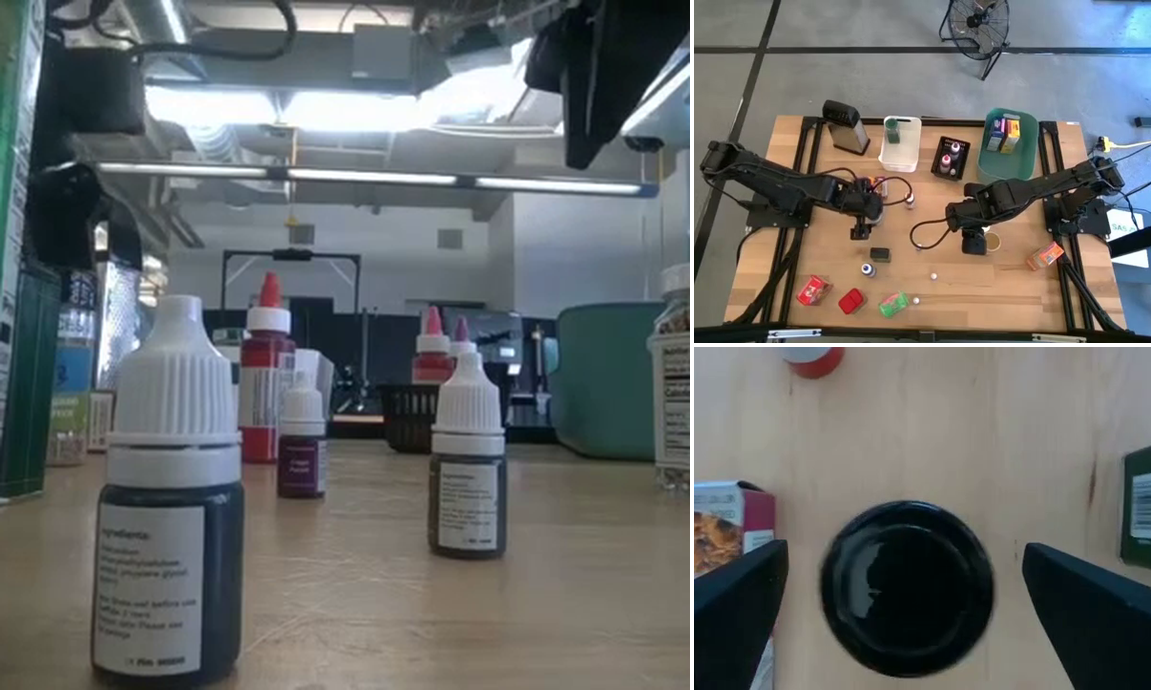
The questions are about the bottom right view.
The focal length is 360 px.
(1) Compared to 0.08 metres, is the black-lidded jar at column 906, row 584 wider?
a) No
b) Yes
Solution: a
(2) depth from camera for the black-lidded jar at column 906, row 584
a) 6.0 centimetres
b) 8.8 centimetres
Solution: b
